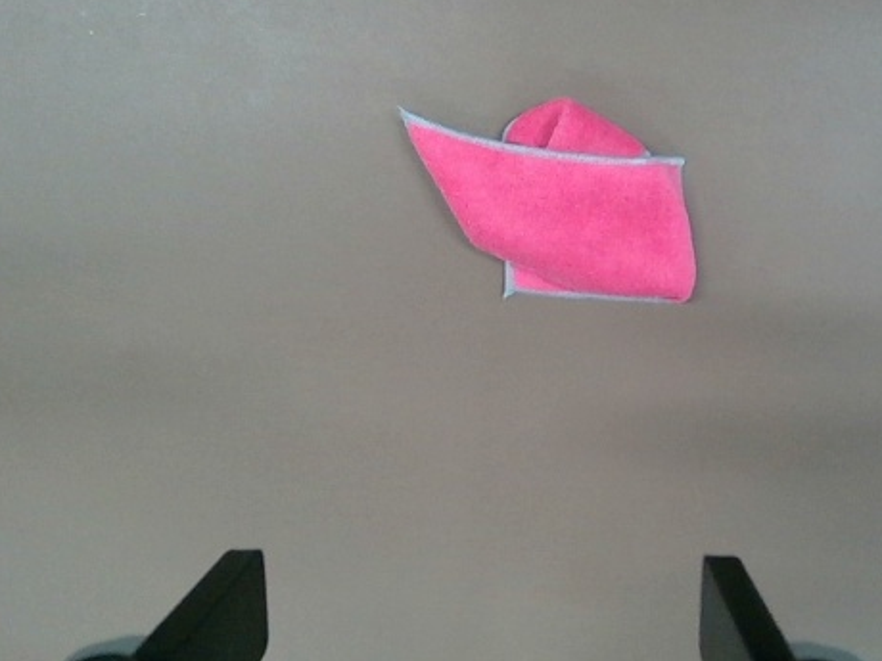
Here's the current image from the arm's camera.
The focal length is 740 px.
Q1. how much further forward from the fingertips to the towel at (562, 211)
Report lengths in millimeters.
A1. Roughly 361 mm.

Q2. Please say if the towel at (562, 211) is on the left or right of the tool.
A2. Right.

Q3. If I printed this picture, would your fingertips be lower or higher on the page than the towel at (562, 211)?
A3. Lower.

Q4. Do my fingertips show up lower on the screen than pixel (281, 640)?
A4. No.

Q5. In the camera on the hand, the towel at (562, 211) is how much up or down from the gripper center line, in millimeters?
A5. Up by 79 mm.

